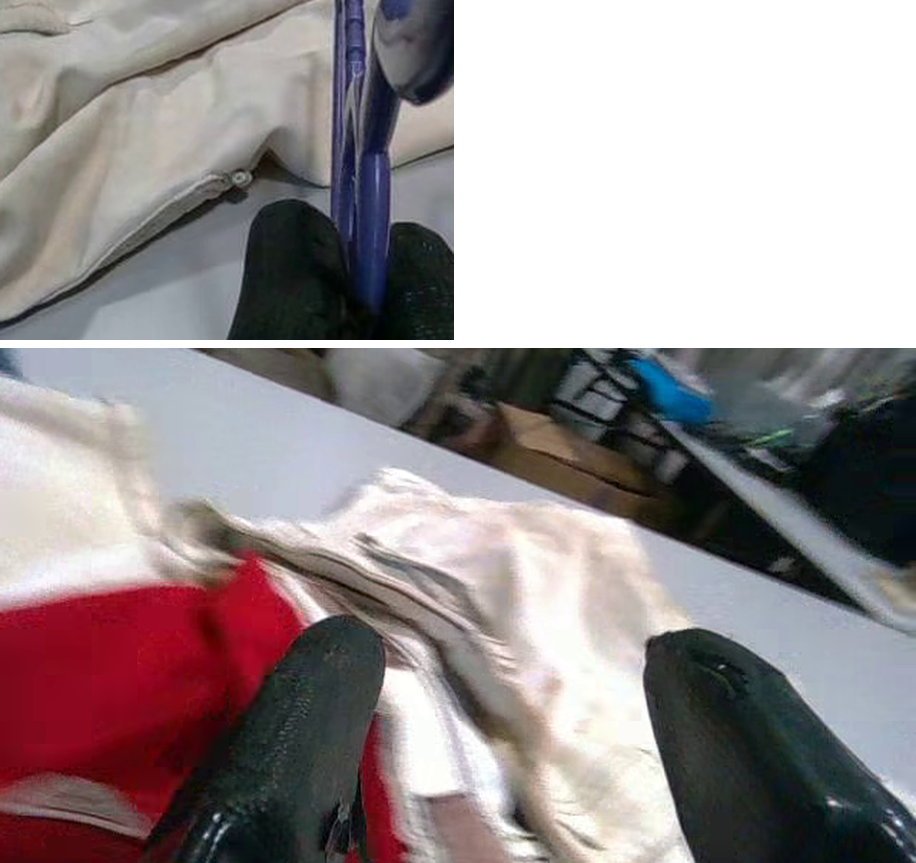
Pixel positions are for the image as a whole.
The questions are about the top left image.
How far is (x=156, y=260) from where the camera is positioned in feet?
0.77

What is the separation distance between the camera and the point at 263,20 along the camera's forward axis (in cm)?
36.2

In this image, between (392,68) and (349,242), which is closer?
(392,68)

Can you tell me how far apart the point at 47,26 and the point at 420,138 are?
0.785 ft

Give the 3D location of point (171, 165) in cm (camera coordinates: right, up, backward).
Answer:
(-2.1, 0.1, -25.2)

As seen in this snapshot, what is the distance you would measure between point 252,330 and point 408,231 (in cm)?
3.0

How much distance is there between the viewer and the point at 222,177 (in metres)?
0.25

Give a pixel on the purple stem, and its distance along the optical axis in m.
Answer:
(358, 208), 0.075 m

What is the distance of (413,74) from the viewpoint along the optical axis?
5.5cm

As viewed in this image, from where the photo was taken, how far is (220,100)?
28.5 centimetres

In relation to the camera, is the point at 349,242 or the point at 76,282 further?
the point at 76,282

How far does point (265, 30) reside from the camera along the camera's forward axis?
34.9 cm

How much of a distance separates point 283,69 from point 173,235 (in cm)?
10.4

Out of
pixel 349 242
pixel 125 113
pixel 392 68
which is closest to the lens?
pixel 392 68

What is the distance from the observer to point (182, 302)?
8.45 inches

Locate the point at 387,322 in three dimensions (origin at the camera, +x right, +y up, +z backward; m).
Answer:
(0.018, -0.017, -0.069)

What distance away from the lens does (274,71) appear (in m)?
0.30

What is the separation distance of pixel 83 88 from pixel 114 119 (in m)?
0.03
